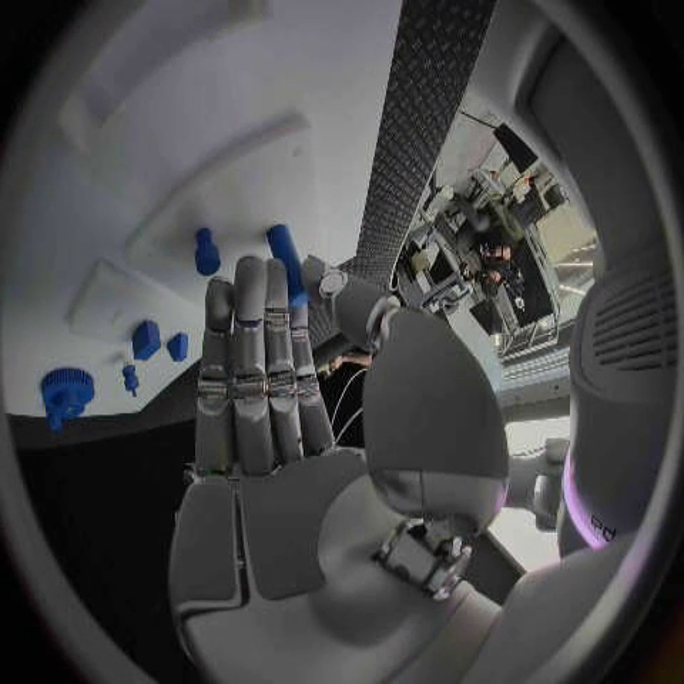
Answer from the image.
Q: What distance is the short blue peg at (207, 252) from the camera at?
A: 3.1 inches
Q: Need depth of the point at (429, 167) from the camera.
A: 6.2 inches
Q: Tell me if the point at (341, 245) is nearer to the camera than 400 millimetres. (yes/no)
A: Yes
